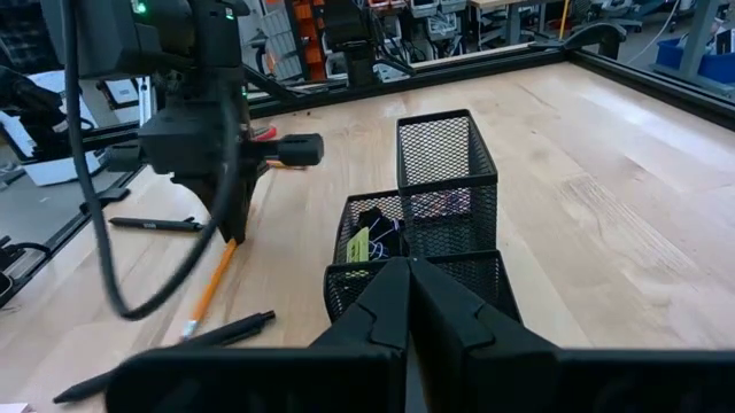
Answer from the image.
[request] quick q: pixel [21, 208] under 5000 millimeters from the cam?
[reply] yes
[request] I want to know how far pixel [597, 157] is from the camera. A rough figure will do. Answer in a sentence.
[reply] Seen from the camera, pixel [597, 157] lies at a depth of 378 millimeters.
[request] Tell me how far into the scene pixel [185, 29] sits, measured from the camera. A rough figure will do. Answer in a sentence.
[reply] The estimated depth of pixel [185, 29] from the camera is 265 millimeters.
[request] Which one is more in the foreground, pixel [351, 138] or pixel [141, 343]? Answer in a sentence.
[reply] Looking at pixel [351, 138] and pixel [141, 343], the camera sits closer to pixel [141, 343].
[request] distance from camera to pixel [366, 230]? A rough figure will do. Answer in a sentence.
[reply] The z-distance from the camera to pixel [366, 230] is 273 millimeters.
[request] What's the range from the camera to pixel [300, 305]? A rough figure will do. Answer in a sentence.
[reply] From where the picture was taken, pixel [300, 305] is about 275 millimeters away.
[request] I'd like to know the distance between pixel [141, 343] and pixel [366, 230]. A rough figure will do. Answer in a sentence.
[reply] The distance separating pixel [141, 343] and pixel [366, 230] is roughly 186 millimeters.
